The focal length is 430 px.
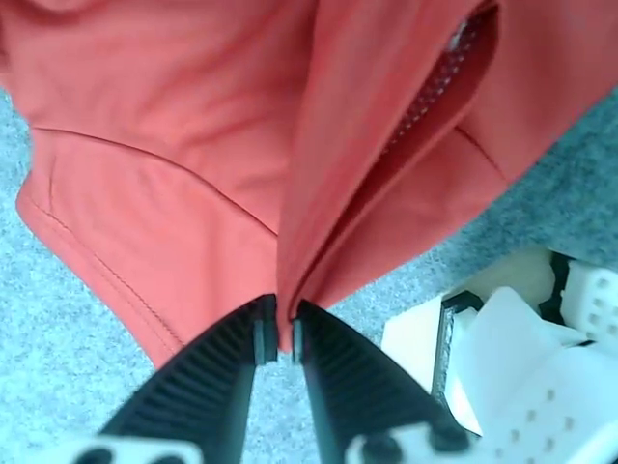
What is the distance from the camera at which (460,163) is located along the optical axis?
0.508 ft

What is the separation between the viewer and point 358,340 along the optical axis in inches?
4.20

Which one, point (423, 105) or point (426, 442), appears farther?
point (423, 105)

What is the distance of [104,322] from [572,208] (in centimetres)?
21.8

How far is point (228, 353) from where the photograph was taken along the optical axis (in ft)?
0.343

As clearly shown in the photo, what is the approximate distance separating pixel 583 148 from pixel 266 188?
12.9 centimetres

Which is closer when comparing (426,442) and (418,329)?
(426,442)

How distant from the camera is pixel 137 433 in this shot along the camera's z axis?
0.255 ft

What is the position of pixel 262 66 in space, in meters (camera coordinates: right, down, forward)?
(-0.017, -0.063, 0.166)

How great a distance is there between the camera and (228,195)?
7.33 inches

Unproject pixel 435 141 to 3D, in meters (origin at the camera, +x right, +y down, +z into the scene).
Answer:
(0.042, -0.030, 0.144)

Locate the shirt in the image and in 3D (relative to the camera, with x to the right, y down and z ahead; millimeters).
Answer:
(163,144), at (-59, -36, 180)

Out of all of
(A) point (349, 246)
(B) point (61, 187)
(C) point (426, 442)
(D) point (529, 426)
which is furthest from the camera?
(B) point (61, 187)

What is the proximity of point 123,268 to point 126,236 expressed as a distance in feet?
0.053

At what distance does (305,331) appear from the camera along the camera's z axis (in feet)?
0.384

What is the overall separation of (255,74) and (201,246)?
3.07 inches

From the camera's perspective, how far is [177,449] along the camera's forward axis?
2.92 inches

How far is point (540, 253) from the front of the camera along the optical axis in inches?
7.86
